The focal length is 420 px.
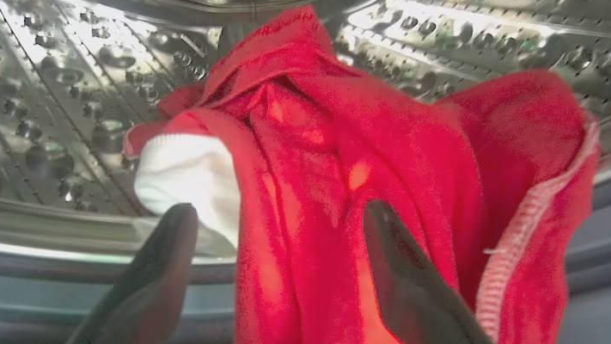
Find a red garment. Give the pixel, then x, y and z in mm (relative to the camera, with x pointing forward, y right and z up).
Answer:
(349, 188), at (120, 13, -5)

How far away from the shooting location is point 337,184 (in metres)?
0.121

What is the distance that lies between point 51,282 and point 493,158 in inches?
6.04

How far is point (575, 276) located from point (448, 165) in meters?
0.049

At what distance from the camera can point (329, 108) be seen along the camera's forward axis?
13.0cm

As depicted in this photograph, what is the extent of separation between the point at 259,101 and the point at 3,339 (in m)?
0.111

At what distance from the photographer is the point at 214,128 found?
13.5 centimetres

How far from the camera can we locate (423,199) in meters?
0.114

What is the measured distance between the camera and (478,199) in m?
0.121

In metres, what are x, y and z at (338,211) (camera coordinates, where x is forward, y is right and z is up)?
(0.117, 0.009, -0.011)

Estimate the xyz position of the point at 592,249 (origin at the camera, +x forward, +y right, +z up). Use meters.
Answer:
(0.120, 0.081, -0.022)

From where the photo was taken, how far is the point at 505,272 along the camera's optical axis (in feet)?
0.363

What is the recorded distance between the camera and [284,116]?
5.29 inches

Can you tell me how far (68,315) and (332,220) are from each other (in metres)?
0.097

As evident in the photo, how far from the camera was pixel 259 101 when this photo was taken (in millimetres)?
141
